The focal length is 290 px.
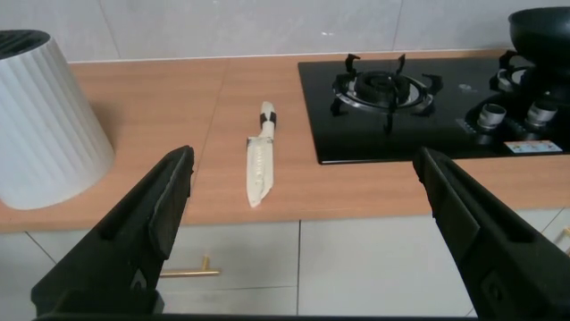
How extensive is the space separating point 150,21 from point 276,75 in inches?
15.98

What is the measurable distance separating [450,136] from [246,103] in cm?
38.4

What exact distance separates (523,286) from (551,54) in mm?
673

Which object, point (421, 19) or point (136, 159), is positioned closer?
point (136, 159)

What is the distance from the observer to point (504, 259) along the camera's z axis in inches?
2.82

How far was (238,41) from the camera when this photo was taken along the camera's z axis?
841 millimetres

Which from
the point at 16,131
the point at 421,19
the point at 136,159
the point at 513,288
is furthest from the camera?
the point at 421,19

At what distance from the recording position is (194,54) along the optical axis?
857 millimetres

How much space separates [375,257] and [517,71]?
1.767 feet

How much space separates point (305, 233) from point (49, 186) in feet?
1.21

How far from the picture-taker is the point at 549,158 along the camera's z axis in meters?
0.47

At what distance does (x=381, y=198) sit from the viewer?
1.380ft

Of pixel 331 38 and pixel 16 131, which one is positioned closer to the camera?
pixel 16 131

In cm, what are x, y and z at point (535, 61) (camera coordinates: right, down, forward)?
(48.8, -19.3, 57.1)

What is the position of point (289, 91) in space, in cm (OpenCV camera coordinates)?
(0.8, -14.8, 62.8)

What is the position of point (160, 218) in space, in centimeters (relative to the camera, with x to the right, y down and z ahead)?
(-3.7, 1.7, 8.7)

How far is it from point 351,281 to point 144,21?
2.713 feet

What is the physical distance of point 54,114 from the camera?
1.220 ft

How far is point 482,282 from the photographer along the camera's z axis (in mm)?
80

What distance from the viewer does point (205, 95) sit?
619 mm

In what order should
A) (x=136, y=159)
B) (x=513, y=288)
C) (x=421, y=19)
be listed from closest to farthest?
1. (x=513, y=288)
2. (x=136, y=159)
3. (x=421, y=19)

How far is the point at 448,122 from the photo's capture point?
542 millimetres

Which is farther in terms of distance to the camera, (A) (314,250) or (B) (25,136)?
(A) (314,250)
